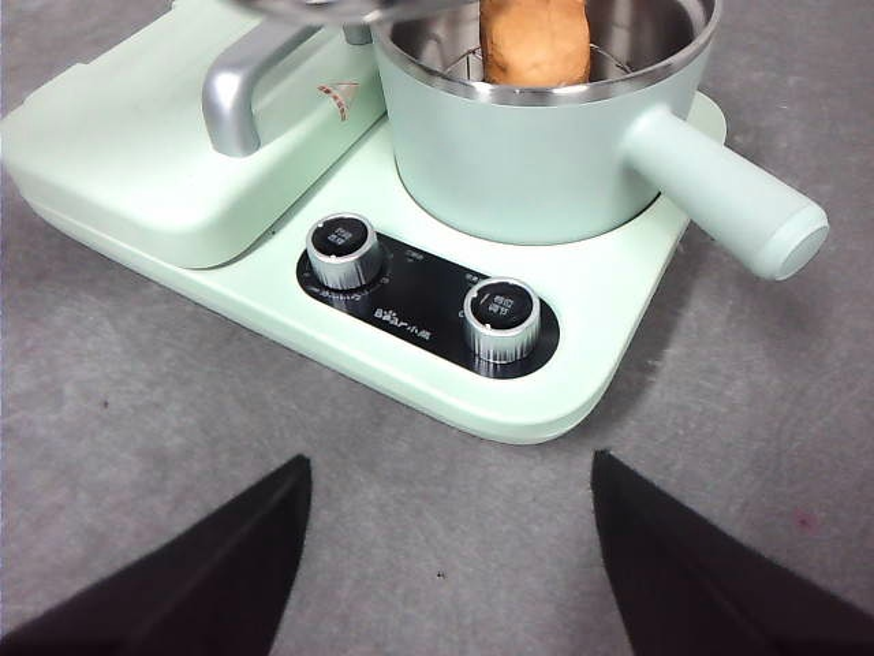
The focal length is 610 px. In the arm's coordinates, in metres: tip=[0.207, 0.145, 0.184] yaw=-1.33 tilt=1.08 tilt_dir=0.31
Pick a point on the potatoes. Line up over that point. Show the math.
Potatoes: pixel (536, 38)
Where the gripper would land: below the picture
Error right in the picture ≈ 0.035 m
Error up in the picture ≈ 0.220 m
Picture right, in the arm's axes = (cos(yaw), sin(yaw)) = (cos(-1.33), sin(-1.33)) = (0.238, -0.971)
Picture up, in the arm's axes = (-sin(yaw), cos(yaw)) = (0.971, 0.238)
Move = error right · picture right + error up · picture up = 0.035 · (0.238, -0.971) + 0.220 · (0.971, 0.238) = (0.222, 0.018) m
New position = tip + move = (0.207, 0.145) + (0.222, 0.018) = (0.429, 0.163) m
Length of the move = √(0.222² + 0.018²) = 0.223 m
Lined up before moving (within 0.02 m)? 0.223 ≥ 0.02, so no
